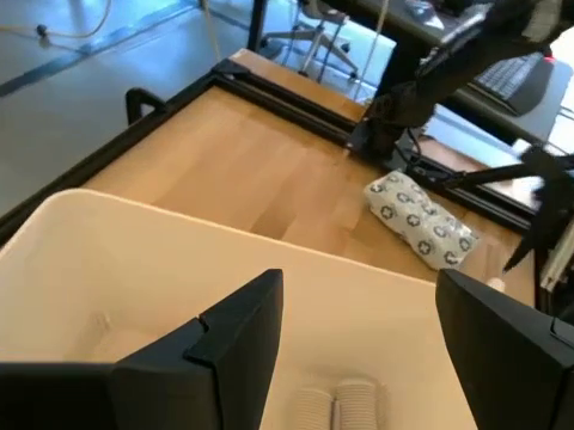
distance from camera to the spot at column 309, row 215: 0.639 m
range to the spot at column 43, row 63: 2.019 m
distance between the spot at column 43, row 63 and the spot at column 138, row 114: 1.715 m
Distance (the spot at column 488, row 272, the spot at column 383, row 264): 0.198 m
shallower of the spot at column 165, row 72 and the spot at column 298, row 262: The spot at column 298, row 262
